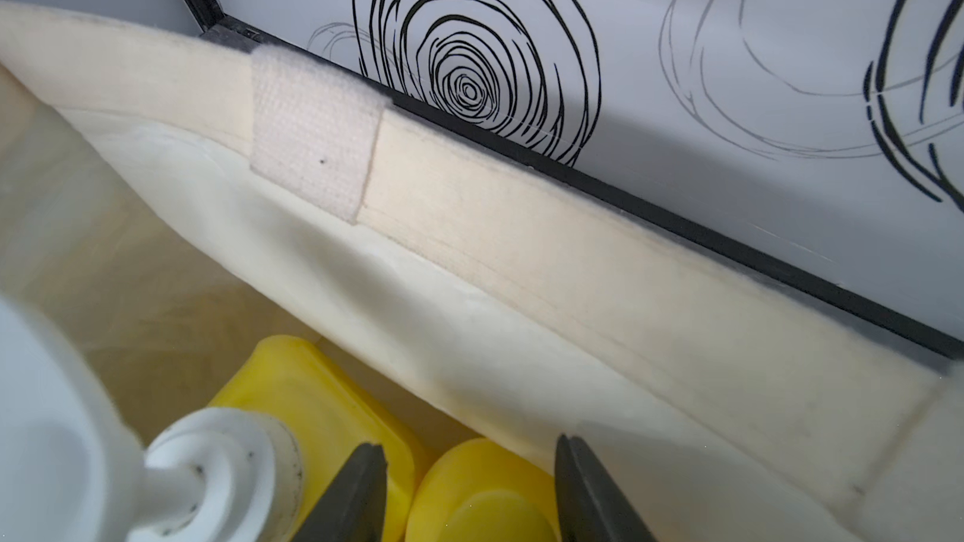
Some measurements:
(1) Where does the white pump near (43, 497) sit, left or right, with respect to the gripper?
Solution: Left, that's it.
